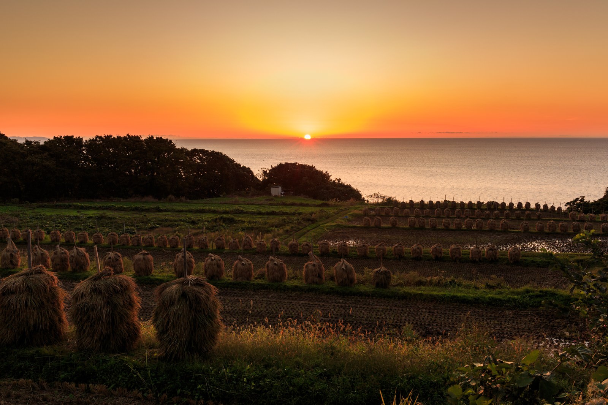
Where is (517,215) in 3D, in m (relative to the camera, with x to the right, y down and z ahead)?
(20.09, 1.23, 38.59)

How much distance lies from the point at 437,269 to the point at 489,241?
9.87 m

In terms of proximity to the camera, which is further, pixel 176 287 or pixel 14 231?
pixel 14 231

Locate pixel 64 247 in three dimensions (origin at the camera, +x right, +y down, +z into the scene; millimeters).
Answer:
(-17022, 3167, 29125)

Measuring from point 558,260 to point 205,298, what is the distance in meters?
7.74

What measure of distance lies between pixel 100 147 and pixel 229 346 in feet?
181

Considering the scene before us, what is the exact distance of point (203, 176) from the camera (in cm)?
6281

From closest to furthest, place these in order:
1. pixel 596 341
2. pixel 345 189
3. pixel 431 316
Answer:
pixel 596 341, pixel 431 316, pixel 345 189

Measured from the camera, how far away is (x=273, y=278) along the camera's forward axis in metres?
19.8

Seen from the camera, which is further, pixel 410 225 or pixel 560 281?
pixel 410 225

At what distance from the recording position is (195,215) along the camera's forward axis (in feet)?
140

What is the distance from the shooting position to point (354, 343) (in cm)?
1259

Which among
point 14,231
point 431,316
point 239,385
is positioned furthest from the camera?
point 14,231

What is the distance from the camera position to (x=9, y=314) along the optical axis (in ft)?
34.1

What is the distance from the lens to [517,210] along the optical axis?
42312 millimetres

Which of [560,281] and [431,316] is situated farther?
[560,281]

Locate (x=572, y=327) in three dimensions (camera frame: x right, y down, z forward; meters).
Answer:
(9.72, 4.52, 14.86)

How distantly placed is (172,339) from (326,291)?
9856 mm

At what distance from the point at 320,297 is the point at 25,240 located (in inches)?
948

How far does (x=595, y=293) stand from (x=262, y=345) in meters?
7.46

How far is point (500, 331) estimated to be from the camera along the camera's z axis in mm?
14758

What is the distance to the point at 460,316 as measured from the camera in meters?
16.2

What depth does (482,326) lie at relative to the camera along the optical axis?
15.0 meters
